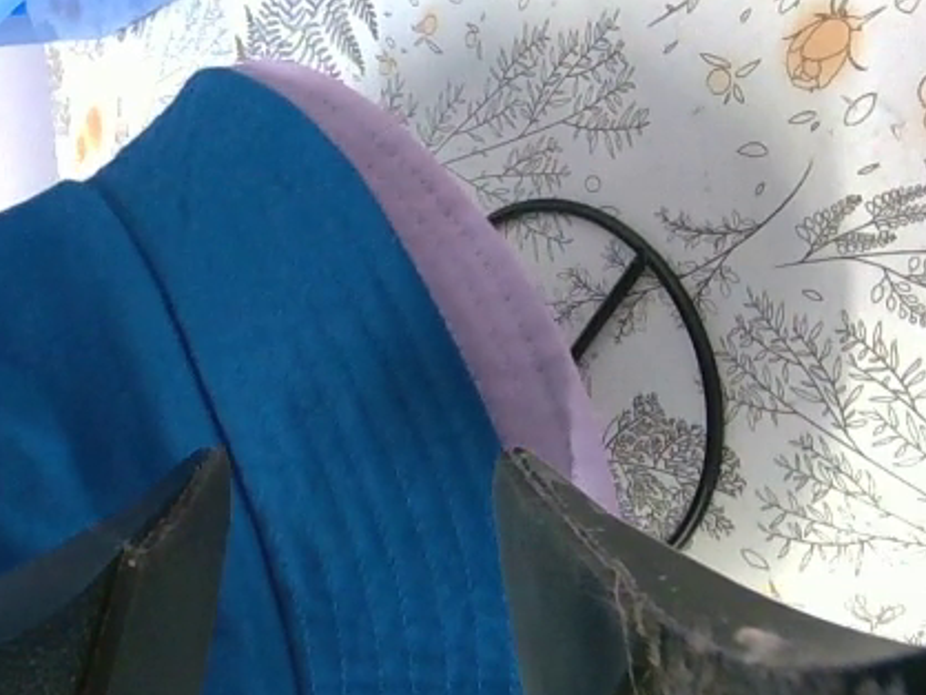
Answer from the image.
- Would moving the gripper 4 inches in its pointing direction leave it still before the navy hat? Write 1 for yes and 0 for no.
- 0
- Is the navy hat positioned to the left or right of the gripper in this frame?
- Should be left.
